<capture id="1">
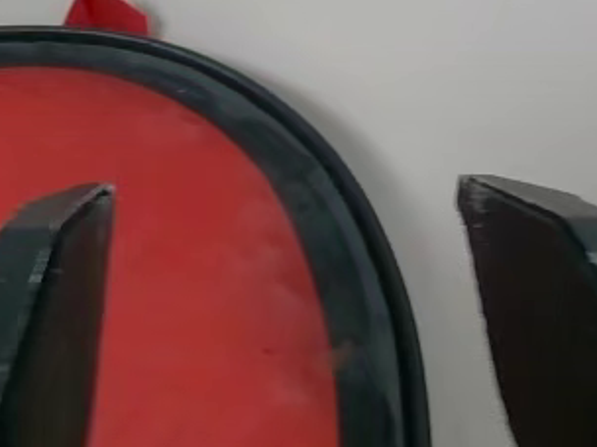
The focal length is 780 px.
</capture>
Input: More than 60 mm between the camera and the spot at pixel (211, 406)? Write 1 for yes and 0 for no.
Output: 1
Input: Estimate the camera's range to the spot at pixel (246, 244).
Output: Looks like 161 mm.
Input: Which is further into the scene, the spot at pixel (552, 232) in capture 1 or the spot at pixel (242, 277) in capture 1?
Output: Farther: the spot at pixel (242, 277) in capture 1
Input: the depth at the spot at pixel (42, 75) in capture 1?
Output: Maybe 183 mm.
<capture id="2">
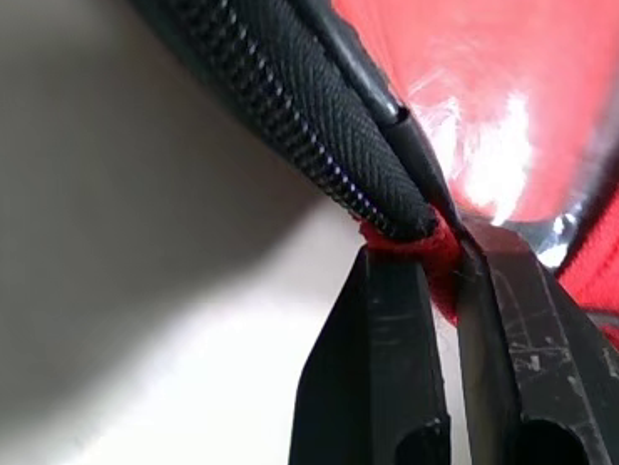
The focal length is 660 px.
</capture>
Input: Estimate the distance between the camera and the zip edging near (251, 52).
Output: About 65 mm.
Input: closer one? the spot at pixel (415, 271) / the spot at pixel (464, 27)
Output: The closer one is the spot at pixel (415, 271).
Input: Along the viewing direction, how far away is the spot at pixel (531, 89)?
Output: 113 mm from the camera.
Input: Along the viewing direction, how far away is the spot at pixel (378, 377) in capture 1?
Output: The depth is 146 mm.
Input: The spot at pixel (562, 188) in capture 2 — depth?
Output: Depth: 122 mm.
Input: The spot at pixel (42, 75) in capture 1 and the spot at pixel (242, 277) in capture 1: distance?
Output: My estimate is 75 mm.
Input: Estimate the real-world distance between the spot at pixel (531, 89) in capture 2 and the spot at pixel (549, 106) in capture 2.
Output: It comes to 5 mm.
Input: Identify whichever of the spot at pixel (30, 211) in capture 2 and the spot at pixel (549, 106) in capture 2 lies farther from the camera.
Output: I'd go with the spot at pixel (549, 106) in capture 2.
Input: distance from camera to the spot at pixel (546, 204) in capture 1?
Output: Its depth is about 90 mm.
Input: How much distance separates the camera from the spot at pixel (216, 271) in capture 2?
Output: About 102 mm from the camera.
